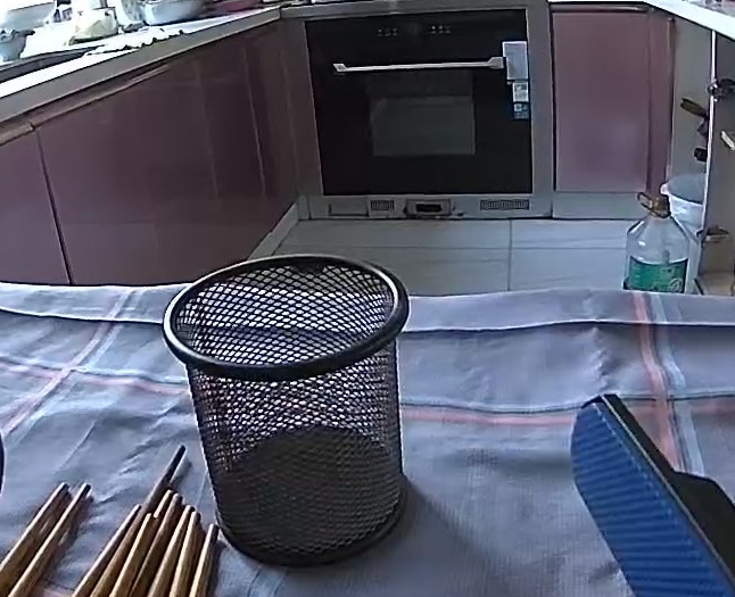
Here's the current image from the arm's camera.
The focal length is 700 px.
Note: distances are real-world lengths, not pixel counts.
How distant is point [614, 373] from point [66, 242]? No need to be exact.

Roughly 4ft

Point [614, 373] closer than point [266, 40]? True or false?

True

Tell me how far into the scene point [446, 289] sits, measured from the camera. No need to be exact.

Roughly 7ft

Of point [333, 142] and point [155, 25], which sits deeper in the scene?

Point [333, 142]

